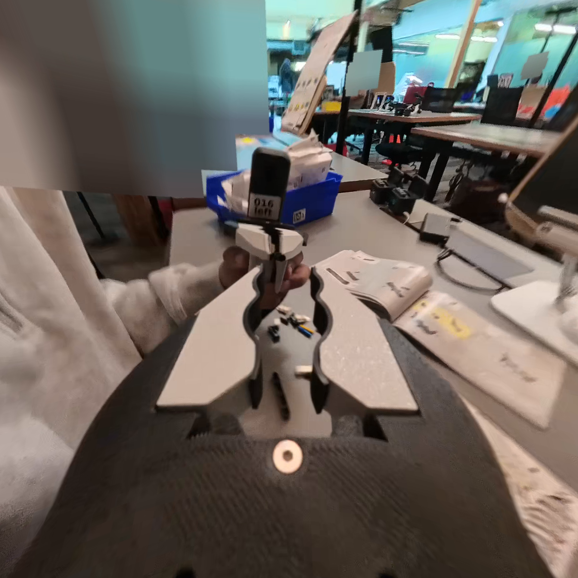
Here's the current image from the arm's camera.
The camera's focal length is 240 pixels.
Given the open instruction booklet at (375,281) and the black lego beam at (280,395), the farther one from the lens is the open instruction booklet.
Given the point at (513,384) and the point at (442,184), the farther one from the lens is the point at (442,184).
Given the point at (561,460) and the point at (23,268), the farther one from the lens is the point at (561,460).
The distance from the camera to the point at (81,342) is 213 mm.
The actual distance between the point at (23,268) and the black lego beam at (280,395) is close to 261 mm.
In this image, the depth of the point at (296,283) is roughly 271 mm.
